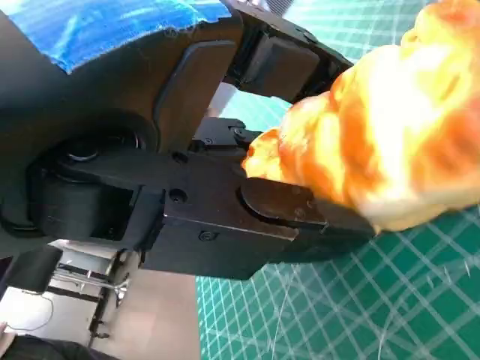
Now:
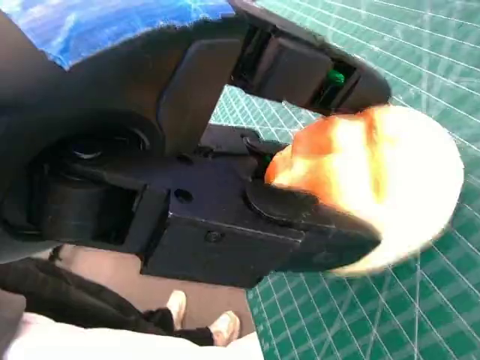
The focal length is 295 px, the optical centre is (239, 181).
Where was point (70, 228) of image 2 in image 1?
on the gripper
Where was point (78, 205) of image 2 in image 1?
on the gripper
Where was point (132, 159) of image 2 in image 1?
on the gripper
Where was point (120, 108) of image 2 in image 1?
on the gripper
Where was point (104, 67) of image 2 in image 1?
on the gripper
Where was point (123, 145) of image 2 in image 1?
on the gripper
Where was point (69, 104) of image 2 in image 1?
on the gripper
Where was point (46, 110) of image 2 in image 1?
on the gripper
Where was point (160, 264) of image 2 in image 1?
on the gripper
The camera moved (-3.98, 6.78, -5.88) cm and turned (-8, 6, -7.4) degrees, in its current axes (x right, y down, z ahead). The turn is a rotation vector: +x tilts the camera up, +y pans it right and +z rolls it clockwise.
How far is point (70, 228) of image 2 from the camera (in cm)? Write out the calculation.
Match in image 1: it moves with the camera, so can't triangulate
Depth ≈ 6.2 cm
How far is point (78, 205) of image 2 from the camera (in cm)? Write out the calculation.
Match in image 1: it moves with the camera, so can't triangulate
Depth ≈ 5.9 cm
